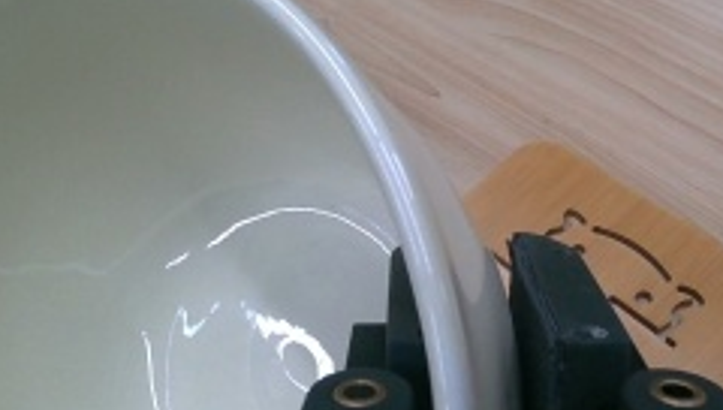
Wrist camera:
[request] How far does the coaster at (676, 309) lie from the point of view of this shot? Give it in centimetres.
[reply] 21.9cm
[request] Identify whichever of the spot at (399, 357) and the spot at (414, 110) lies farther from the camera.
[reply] the spot at (414, 110)
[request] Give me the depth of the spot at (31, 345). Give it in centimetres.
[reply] 18.2cm
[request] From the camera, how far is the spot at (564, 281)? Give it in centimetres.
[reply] 8.7cm
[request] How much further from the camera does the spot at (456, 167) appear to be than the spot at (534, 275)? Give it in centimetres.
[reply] 20.3cm
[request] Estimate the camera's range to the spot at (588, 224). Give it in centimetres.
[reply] 25.0cm
